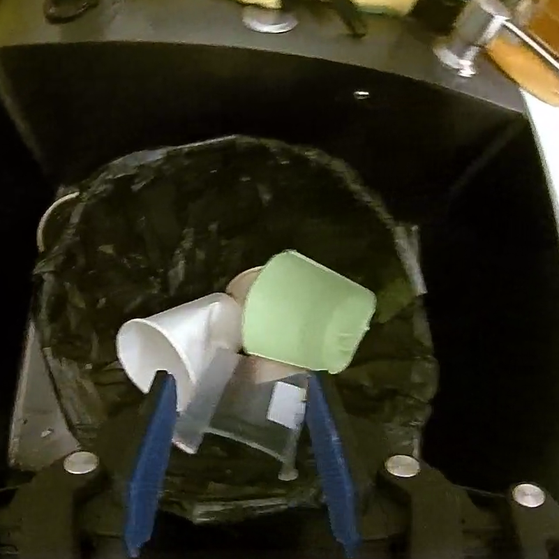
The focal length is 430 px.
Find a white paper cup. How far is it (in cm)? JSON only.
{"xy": [179, 340], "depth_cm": 28.6}
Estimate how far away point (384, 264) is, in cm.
27.9
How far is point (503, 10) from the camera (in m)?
0.21
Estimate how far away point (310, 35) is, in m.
0.25
